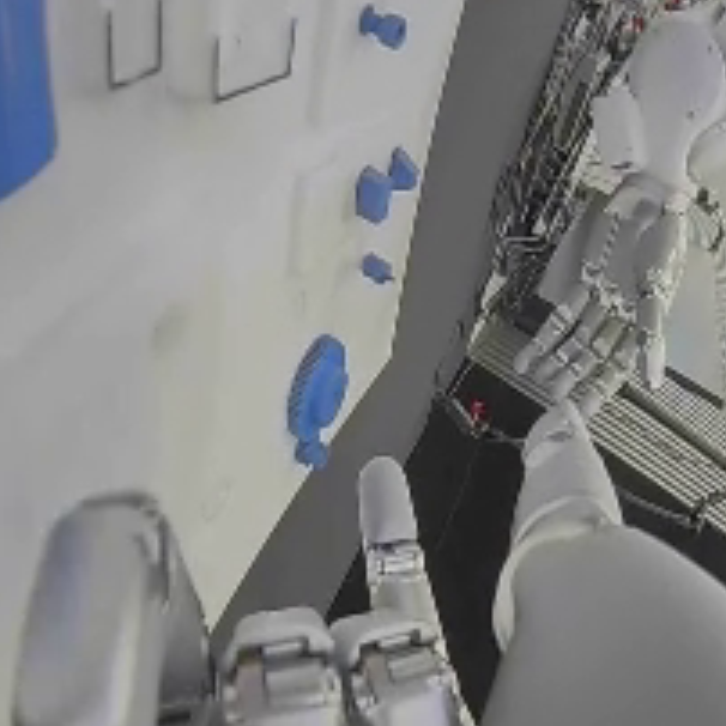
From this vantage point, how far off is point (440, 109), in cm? 41.2 centimeters
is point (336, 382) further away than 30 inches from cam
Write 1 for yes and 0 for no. 0
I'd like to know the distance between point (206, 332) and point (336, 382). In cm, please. 13.4 centimeters
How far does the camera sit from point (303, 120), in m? 0.230 meters
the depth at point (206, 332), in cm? 22.6 centimeters
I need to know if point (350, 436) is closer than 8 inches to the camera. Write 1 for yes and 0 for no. 0
